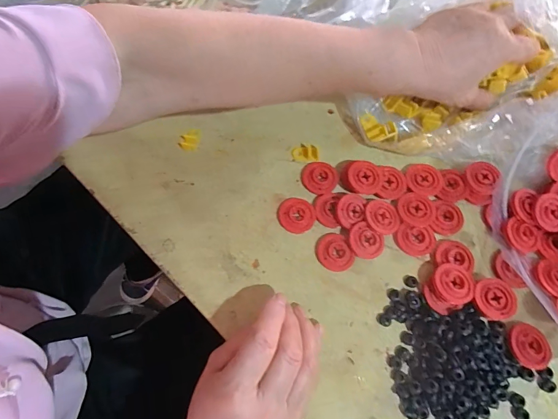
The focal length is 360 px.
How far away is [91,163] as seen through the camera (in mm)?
338

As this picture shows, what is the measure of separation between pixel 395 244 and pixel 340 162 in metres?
0.09

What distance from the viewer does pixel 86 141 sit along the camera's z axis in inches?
13.54

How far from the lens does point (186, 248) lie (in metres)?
0.33

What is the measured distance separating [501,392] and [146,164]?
13.82 inches

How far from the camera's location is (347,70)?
0.953ft

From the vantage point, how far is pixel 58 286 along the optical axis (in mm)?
476

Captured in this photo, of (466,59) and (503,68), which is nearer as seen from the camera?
(466,59)

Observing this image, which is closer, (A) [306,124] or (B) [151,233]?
(B) [151,233]

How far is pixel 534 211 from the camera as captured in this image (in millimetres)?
340

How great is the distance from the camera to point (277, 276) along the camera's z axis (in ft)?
1.06

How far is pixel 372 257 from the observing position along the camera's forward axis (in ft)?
1.09

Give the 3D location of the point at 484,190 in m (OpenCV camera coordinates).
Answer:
(0.188, -0.019, 0.351)

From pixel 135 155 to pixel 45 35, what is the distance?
0.16 m

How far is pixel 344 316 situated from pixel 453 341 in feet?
0.27

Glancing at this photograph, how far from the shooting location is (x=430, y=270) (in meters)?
0.33

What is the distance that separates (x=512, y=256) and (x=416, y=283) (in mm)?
88

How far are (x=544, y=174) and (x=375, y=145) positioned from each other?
15.3 centimetres

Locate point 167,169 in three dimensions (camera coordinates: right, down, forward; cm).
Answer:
(-11.0, -3.9, 34.6)

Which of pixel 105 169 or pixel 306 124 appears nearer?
pixel 105 169

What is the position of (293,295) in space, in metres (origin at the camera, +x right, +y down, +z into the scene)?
(0.011, 0.072, 0.320)
